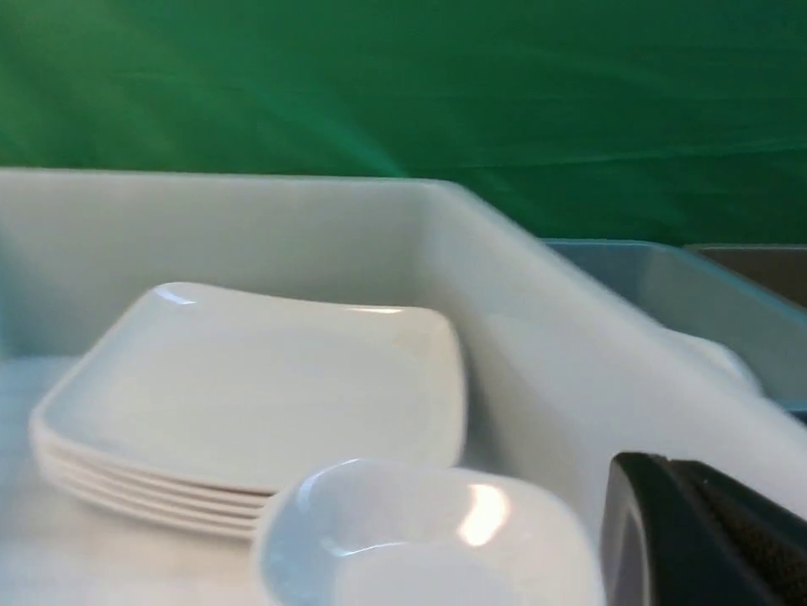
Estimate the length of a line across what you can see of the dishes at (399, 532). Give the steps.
Real size: about 12.6 cm
Opposite edges: (261, 532), (586, 532)
Apparent size = 586 - 261 = 325 px
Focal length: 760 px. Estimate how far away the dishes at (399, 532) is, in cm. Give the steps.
Distance = focal length * real size / apparent size = 760 * 12.6 / 325 = 29.5 cm
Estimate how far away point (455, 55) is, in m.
0.60
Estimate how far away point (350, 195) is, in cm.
59.0
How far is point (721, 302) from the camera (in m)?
0.62
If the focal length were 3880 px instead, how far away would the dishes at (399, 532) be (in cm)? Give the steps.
Distance = focal length * real size / apparent size = 3880 * 12.6 / 325 = 150.4 cm
